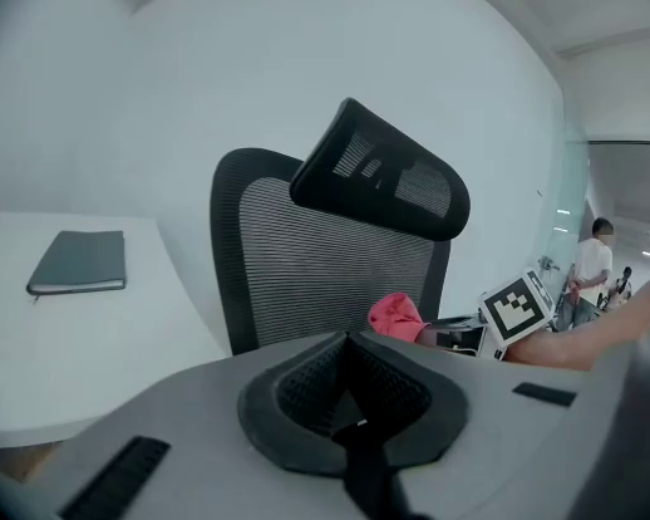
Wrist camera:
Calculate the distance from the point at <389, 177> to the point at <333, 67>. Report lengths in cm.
52.6 centimeters
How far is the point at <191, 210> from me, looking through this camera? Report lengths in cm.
47.1 centimeters
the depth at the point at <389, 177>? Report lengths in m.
0.274 meters
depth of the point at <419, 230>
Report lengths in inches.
13.6 inches
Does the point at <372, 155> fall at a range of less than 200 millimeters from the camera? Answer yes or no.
no
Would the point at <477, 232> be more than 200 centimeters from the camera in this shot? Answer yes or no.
no
